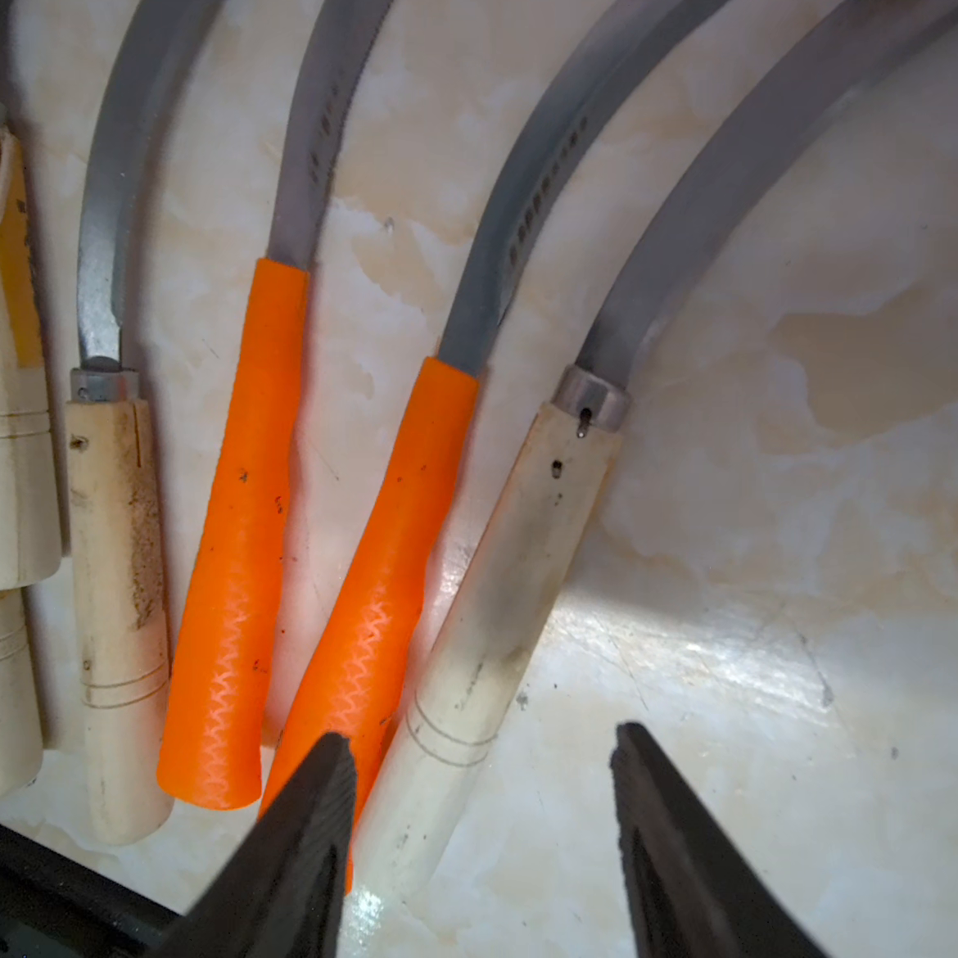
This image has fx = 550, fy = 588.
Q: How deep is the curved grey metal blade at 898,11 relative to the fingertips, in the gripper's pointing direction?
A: Roughly 75 millimetres ahead of the tips.
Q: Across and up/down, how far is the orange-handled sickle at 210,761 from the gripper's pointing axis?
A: Move the gripper 80 millimetres left and 58 millimetres down.
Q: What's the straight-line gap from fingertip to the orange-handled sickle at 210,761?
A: Something like 108 millimetres.
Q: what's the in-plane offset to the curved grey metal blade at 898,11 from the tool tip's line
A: Shift it 82 millimetres right and 113 millimetres up.
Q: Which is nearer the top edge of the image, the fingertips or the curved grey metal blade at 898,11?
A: The curved grey metal blade at 898,11 is nearer the top of the image than the fingertips.
